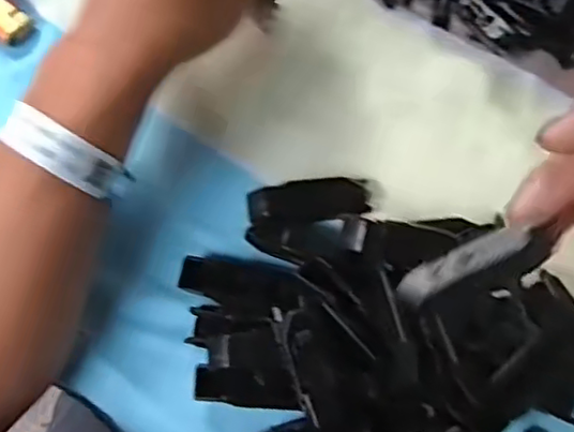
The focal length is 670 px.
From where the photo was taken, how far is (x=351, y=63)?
16.03 inches

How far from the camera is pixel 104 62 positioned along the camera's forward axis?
0.296 m

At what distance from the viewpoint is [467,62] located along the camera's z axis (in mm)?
411

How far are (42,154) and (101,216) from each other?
0.153 ft

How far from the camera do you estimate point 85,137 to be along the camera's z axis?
0.984ft

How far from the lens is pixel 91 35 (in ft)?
0.990

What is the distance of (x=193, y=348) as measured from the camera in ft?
1.138

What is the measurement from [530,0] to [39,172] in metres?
0.288

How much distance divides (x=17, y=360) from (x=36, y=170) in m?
0.090

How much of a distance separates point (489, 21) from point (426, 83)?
0.046 metres

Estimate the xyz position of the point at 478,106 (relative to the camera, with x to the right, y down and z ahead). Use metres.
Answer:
(0.110, -0.063, 0.406)

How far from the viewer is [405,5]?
422 mm

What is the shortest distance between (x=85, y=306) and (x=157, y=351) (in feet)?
0.147

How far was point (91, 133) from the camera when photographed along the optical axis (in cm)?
30.2

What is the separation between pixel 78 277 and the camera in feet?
1.066

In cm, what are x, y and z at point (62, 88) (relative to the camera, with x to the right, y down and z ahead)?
(-10.3, -5.7, 29.9)

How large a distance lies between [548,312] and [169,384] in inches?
7.81

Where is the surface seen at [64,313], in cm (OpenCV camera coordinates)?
(-11.1, 4.9, 32.4)
